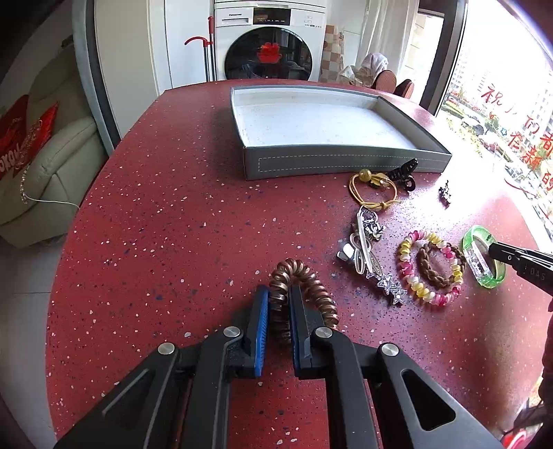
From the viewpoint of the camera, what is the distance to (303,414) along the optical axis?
0.090 m

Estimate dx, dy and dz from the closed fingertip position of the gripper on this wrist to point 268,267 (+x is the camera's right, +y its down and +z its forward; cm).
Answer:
(-0.7, -1.3, 1.5)

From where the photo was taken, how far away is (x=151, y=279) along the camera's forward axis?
0.135m

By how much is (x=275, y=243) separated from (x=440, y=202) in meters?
0.209

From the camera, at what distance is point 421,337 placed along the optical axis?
0.382 feet

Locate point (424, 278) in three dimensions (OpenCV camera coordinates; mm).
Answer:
(120, 35, 144)

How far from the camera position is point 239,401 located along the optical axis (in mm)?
94

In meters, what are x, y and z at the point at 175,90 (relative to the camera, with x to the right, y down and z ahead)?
(-0.255, -0.360, 0.391)

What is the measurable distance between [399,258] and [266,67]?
1234 mm

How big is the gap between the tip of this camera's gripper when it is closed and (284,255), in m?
0.030

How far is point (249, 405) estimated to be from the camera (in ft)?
0.305

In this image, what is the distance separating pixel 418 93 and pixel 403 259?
158.2cm

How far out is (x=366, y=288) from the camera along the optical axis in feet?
0.457

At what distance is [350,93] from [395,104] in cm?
21.5

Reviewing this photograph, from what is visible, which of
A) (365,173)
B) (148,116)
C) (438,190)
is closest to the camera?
(365,173)

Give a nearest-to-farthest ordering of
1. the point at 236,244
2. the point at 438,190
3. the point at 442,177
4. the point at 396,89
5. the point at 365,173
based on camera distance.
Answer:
the point at 236,244 < the point at 365,173 < the point at 438,190 < the point at 442,177 < the point at 396,89

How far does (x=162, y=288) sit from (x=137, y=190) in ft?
0.405

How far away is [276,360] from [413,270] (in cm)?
11.8

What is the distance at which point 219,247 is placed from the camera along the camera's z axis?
0.502ft

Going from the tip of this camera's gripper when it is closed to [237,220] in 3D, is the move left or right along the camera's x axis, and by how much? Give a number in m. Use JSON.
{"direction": "left", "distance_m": 0.033}

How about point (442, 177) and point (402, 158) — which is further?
point (442, 177)

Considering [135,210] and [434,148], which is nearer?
[135,210]

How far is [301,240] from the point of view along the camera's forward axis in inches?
6.30

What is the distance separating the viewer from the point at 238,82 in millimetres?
407

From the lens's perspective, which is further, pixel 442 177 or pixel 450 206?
pixel 442 177

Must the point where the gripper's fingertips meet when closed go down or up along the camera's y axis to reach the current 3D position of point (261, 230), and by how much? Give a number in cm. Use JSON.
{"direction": "up", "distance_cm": 3.9}

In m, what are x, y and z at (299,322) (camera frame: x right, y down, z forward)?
(0.009, 0.037, 0.086)
